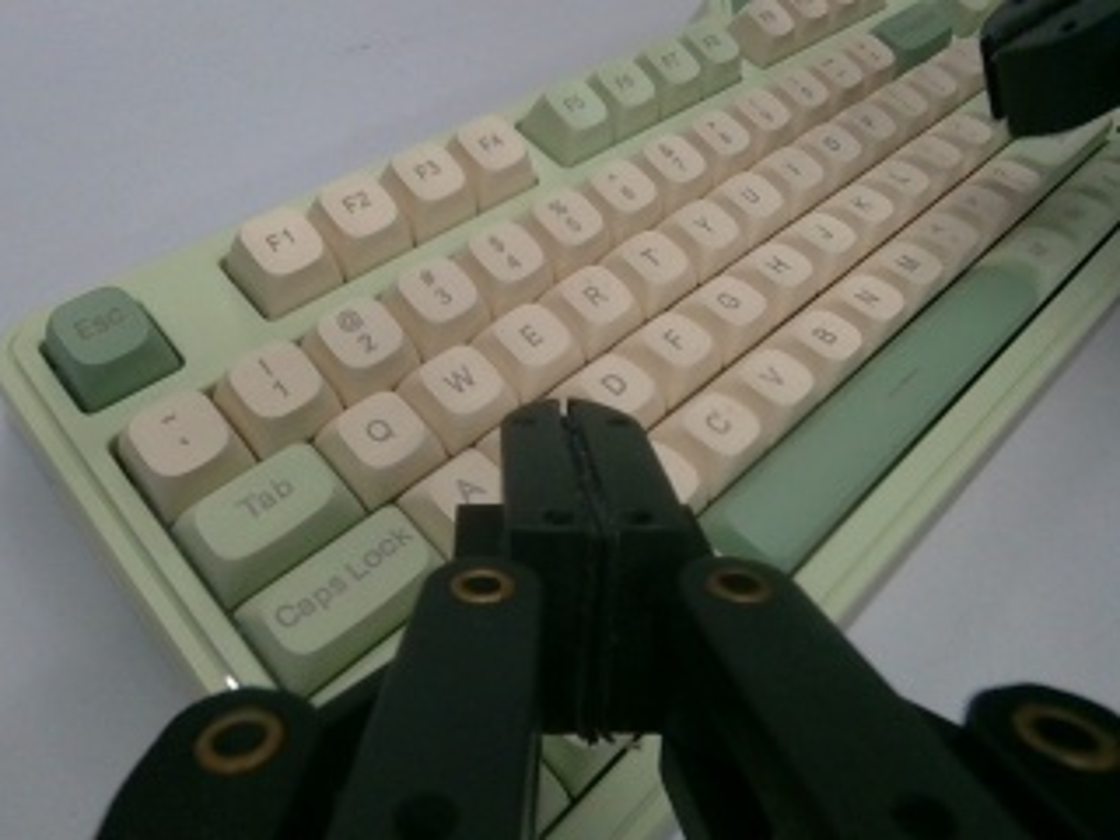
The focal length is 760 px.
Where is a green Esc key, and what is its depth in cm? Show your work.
Pixel: (110, 351)
Edge pixels: (57, 370), (153, 319)
Apparent span = √((153 − 57)² + (370 − 319)²) = 109 px
Physical span ≈ 1.9 cm
Depth = focal length × physical span / apparent span = 760 × 1.9 / 109 = 13.2 cm
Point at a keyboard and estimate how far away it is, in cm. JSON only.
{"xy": [743, 243], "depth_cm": 18.2}
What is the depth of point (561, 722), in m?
0.076
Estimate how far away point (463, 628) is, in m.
0.063
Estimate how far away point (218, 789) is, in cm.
5.2
